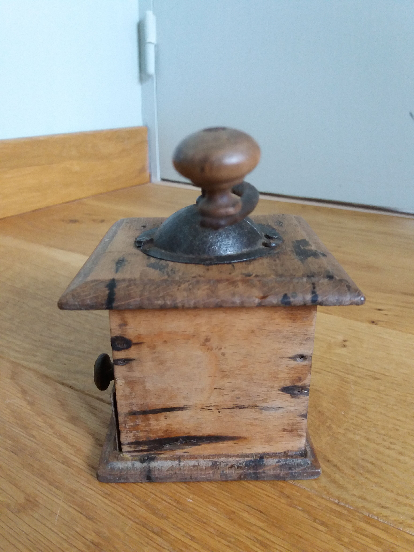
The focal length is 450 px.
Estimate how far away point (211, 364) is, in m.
0.209
